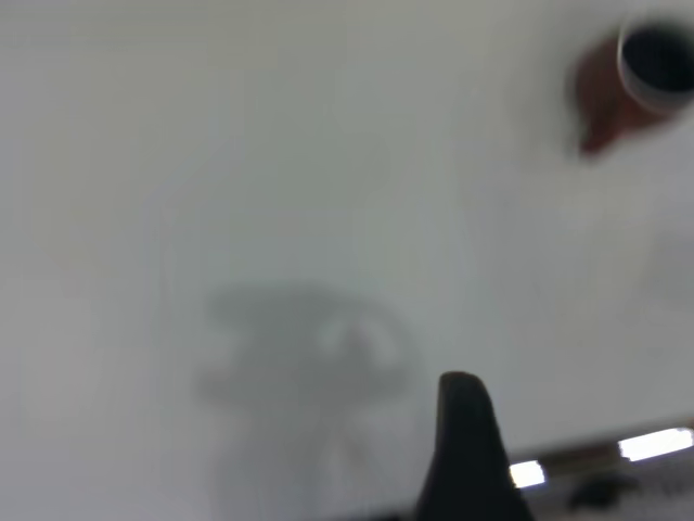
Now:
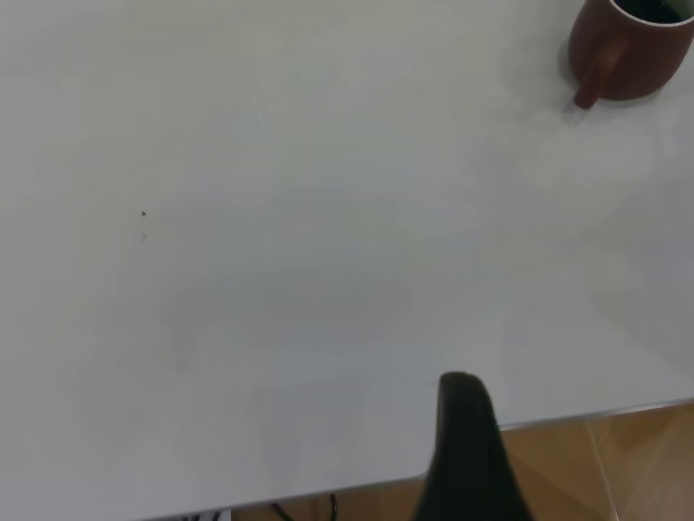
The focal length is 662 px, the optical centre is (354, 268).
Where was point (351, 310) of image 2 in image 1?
[366, 376]
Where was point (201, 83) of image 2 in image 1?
[191, 138]
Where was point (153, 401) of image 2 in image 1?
[205, 472]
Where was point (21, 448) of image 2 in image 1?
out of view
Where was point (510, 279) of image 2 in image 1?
[506, 334]
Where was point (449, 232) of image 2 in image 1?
[451, 291]
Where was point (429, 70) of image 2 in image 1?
[425, 104]
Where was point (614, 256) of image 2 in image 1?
[601, 304]
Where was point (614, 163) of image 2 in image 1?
[607, 203]
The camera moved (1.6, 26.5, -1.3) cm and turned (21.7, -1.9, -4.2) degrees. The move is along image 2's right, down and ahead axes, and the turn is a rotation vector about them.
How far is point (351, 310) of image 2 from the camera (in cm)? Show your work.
In image 1: (366, 376)
Lens distortion: small
With the camera's turn undone = (366, 376) rotated by (-21.7, 1.9, 4.2) degrees = (372, 667)
Shift in y = 667 - 310 = 357 px
Pixels from centre = 667 - 268 = 399 px
Depth = (focal length × move down - pixels from centre × move ahead) / shift = (662 × 26.5 - 399 × (-1.3)) / 357 = (17543 - (-518.7)) / 357 = 18061.7 / 357 = 50.6 cm
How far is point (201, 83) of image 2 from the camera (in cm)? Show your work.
In image 1: (191, 138)
Lens distortion: small
With the camera's turn undone = (191, 138) rotated by (-21.7, 1.9, 4.2) degrees = (216, 381)
Shift in y = 381 - 83 = 298 px
Pixels from centre = 381 - 268 = 113 px
Depth = (focal length × move down - pixels from centre × move ahead) / shift = (662 × 26.5 - 113 × (-1.3)) / 298 = (17543 - (-146.9)) / 298 = 17689.9 / 298 = 59.4 cm
